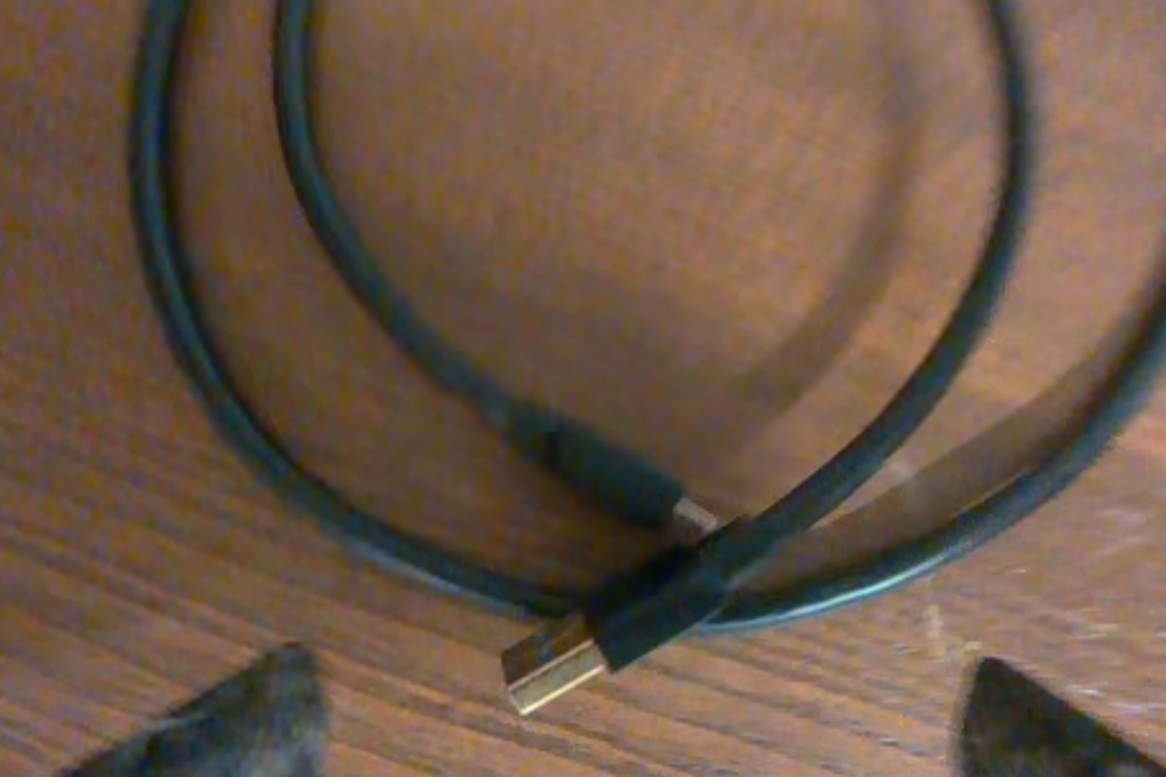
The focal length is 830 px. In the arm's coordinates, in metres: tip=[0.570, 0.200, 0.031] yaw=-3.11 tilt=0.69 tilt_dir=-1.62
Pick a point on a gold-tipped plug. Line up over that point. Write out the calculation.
Gold-tipped plug: at (551, 665)
Spot straight below the gripper: (640, 676)
Gap right in the image ≈ -0.013 m
Gap up in the image ≈ 0.000 m
Image right, in the arm's axes = (cos(yaw), sin(yaw)) = (cos(-3.11), sin(-3.11)) = (-1.000, -0.032)
Image up, in the arm's axes = (-sin(yaw), cos(yaw)) = (0.032, -1.000)
Move = gap right * image right + gap up * image up = -0.013 * (-1.000, -0.032) + 0.000 * (0.032, -1.000) = (0.013, 0.000) m
Goal = tip + move = (0.570, 0.200) + (0.013, 0.000) = (0.583, 0.200) m
Distance to move = sqrt(0.013^2 + 0.000^2) = 0.013 m
Lined up before moving (within 0.02 m)? 0.013 < 0.02, so yes
